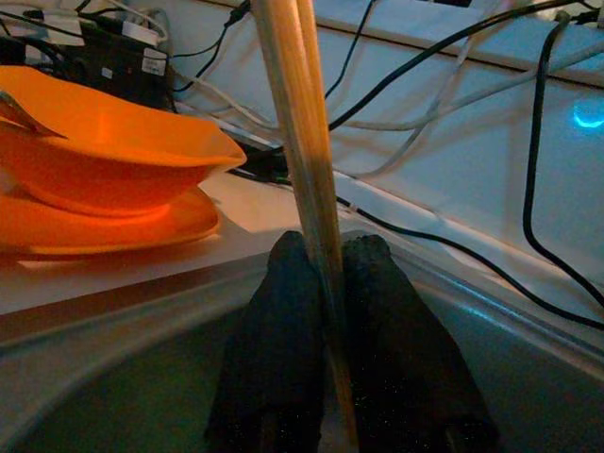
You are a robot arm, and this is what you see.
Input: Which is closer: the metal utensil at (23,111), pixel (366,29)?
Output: It's the metal utensil at (23,111).
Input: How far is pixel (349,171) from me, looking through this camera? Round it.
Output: 48 centimetres from the camera.
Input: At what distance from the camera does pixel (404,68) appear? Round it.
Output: Somewhere near 34 centimetres.
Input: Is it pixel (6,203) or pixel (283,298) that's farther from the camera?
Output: Pixel (6,203), I'd say.
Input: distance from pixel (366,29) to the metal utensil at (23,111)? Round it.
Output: Best guess: 36 centimetres.
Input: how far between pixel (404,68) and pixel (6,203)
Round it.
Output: Roughly 31 centimetres.
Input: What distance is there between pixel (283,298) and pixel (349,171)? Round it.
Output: About 42 centimetres.
